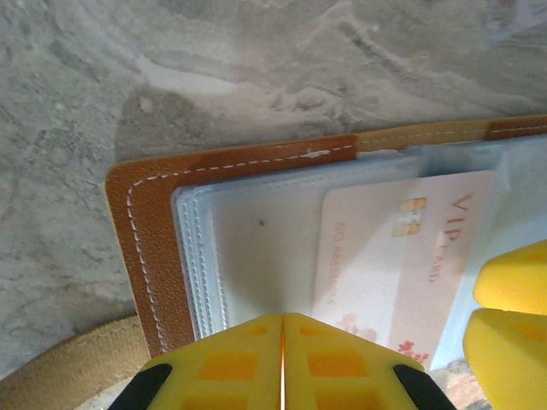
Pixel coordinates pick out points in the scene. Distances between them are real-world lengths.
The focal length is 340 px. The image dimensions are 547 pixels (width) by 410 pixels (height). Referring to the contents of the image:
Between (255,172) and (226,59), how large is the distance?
0.024m

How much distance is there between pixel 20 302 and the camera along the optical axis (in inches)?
2.92

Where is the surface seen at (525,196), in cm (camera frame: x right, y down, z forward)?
(8.2, -0.3, 11.0)

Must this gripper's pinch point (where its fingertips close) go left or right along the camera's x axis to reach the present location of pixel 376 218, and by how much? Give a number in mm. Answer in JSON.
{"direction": "right", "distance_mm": 25}

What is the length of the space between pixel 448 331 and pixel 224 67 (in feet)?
0.404

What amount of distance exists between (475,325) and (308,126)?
0.207 ft

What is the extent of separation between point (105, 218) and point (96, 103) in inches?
0.96

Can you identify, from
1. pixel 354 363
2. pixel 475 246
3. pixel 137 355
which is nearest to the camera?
pixel 354 363

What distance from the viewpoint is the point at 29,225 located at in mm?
68

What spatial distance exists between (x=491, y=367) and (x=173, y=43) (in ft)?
0.321

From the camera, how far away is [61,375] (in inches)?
3.24

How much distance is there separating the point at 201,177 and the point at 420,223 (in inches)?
2.49

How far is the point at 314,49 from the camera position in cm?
7.3

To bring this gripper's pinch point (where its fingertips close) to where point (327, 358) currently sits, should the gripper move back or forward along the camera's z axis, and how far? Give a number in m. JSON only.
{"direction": "back", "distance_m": 0.024}

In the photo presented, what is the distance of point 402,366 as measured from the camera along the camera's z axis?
0.201 ft

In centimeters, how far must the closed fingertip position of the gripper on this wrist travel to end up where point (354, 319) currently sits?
2.5

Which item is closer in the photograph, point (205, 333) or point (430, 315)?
point (205, 333)

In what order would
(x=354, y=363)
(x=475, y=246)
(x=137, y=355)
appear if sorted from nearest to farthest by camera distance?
(x=354, y=363), (x=137, y=355), (x=475, y=246)

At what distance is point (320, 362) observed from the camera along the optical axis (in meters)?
0.068

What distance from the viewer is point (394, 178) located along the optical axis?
0.088 meters

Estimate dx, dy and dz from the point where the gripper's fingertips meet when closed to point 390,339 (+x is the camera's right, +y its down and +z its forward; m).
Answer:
(0.038, 0.011, 0.022)

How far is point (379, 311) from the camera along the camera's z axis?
106mm

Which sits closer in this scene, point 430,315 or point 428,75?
point 428,75

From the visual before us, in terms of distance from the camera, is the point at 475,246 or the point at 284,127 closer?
the point at 284,127

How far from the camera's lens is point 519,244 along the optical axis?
121 millimetres

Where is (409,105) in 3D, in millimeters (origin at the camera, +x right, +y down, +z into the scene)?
(35, -27, 89)

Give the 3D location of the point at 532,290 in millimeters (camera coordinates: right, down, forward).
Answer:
(72, 24, 94)
